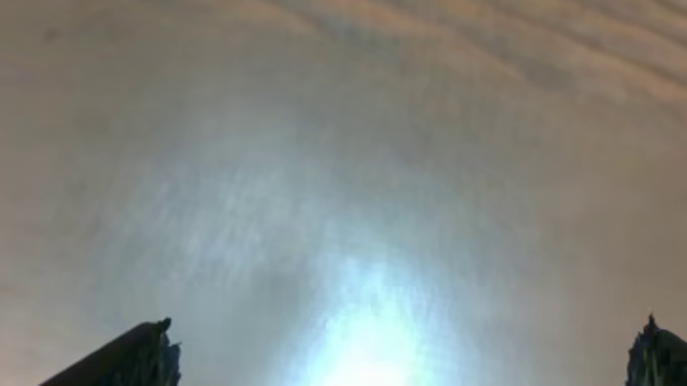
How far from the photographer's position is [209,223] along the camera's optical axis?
277 mm

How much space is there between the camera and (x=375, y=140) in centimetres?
26.2

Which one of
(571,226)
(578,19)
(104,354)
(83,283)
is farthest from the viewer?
(83,283)

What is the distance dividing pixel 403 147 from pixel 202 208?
92 millimetres

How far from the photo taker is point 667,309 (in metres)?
0.276

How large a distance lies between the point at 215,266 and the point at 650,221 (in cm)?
19.6

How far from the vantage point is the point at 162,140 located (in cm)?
26.7

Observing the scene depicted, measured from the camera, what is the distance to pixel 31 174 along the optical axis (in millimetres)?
275

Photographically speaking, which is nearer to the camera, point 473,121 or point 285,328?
point 473,121

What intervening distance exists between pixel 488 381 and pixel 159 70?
204 millimetres

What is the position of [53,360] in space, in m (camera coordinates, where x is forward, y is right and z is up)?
(0.302, -0.132, -0.076)

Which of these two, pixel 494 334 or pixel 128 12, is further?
pixel 494 334

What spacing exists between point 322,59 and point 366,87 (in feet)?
0.070

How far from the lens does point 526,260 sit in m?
0.273

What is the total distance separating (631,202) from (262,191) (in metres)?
0.163

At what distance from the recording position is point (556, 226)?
0.879 feet

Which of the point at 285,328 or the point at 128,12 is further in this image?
the point at 285,328

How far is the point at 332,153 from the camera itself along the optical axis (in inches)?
10.41

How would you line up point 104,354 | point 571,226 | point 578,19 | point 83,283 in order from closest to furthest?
point 104,354 < point 578,19 < point 571,226 < point 83,283

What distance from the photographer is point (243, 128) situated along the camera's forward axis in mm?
264

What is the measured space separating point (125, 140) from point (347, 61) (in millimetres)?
100

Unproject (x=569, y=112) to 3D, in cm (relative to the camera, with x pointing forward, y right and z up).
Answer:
(25.3, 9.7, 3.5)

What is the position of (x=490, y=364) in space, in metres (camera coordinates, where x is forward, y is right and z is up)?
(0.290, 0.070, -0.080)
